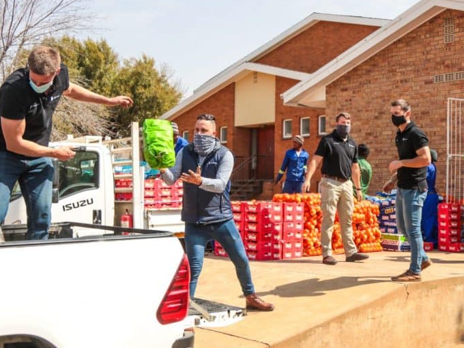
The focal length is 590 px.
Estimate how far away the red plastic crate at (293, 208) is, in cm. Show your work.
Endpoints: (282, 208), (303, 208)
Real span ≈ 34.0 cm
Span in pixels = 303 - 282 = 21 px
Depth = focal length * real span / span in pixels = 590 * 34.0 / 21 = 955.2 cm
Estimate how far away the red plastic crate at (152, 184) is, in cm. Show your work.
Endpoints: (144, 184), (162, 182)
Real span ≈ 29.8 cm
Span in pixels = sqrt((162 - 144)^2 + (184 - 182)^2) = 18 px
Depth = focal length * real span / span in pixels = 590 * 29.8 / 18 = 976.8 cm
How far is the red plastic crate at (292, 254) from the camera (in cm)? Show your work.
Endpoints: (282, 253), (303, 253)
Real span ≈ 33.9 cm
Span in pixels = 303 - 282 = 21 px
Depth = focal length * real span / span in pixels = 590 * 33.9 / 21 = 952.4 cm
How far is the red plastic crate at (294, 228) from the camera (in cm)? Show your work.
Endpoints: (282, 228), (303, 228)
Real span ≈ 33.5 cm
Span in pixels = 303 - 282 = 21 px
Depth = focal length * real span / span in pixels = 590 * 33.5 / 21 = 941.2 cm
